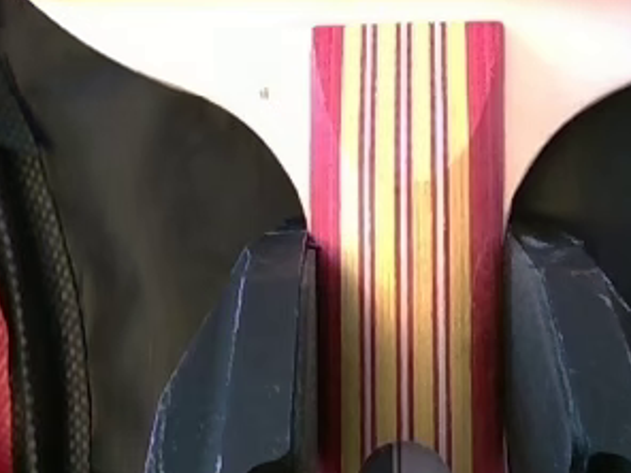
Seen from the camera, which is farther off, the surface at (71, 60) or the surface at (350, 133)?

The surface at (71, 60).

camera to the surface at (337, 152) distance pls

10.7 centimetres.

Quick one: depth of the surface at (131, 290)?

12.4 centimetres.

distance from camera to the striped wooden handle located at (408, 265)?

10.7 centimetres.

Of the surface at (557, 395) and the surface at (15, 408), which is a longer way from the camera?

The surface at (15, 408).

